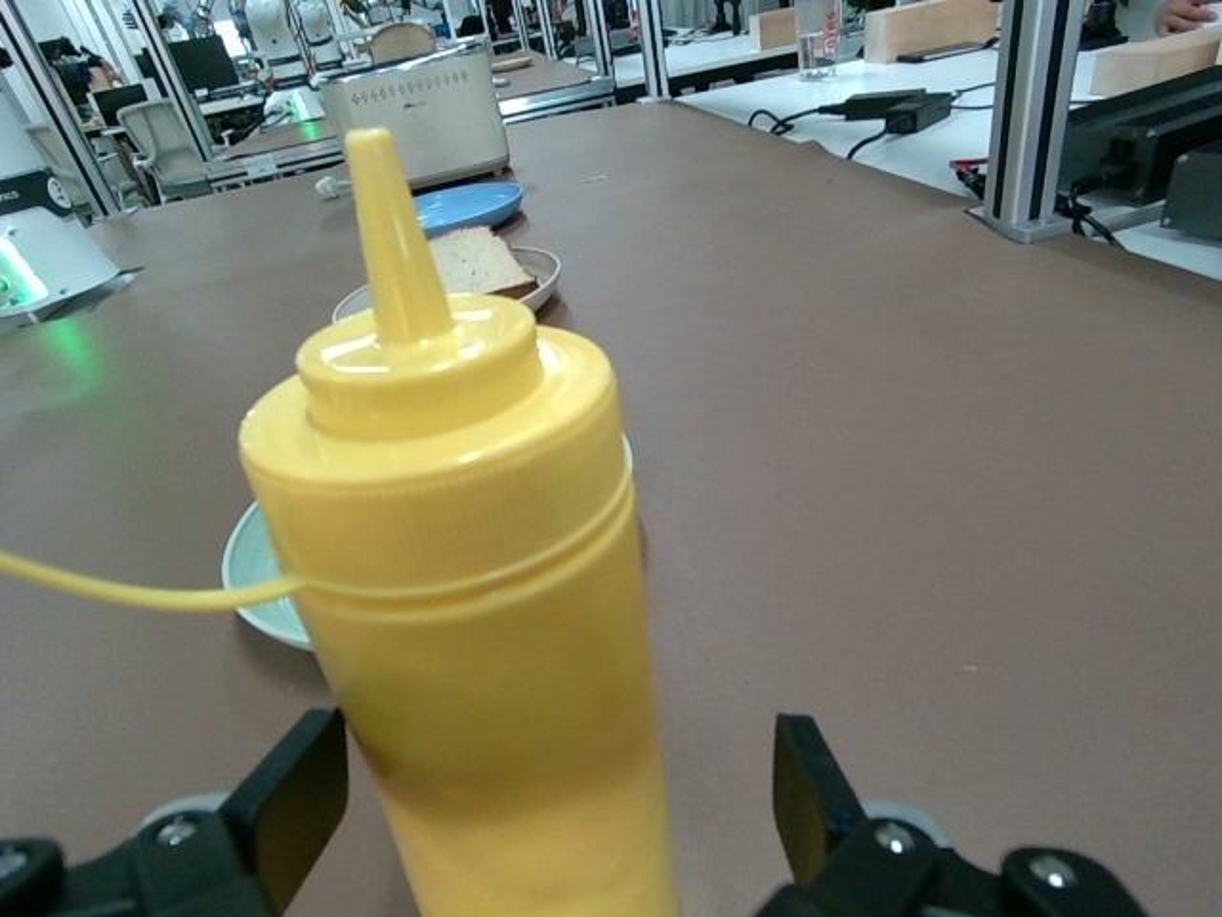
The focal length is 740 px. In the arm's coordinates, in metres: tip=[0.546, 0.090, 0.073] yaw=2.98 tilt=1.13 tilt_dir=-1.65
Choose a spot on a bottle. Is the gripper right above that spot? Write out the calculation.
Bottle: pixel (434, 467)
Spot straight below the gripper: (567, 731)
Error right in the picture ≈ 0.002 m
Error up in the picture ≈ -0.023 m (as if seen from straight overhead; perspective puts the point's pixel above the landing spot)
Picture right, in the arm's axes = (cos(yaw), sin(yaw)) = (cos(2.98), sin(2.98)) = (-0.987, 0.161)
Picture up, in the arm's axes = (-sin(yaw), cos(yaw)) = (-0.161, -0.987)
Move = error right · picture right + error up · picture up = 0.002 · (-0.987, 0.161) + (-0.023) · (-0.161, -0.987) = (0.002, 0.023) m
New position = tip + move = (0.546, 0.090) + (0.002, 0.023) = (0.548, 0.113) m
Length of the move = √(0.002² + 0.023²) = 0.023 m
Lined up (within 0.02 m)? 0.023 ≥ 0.02, so no
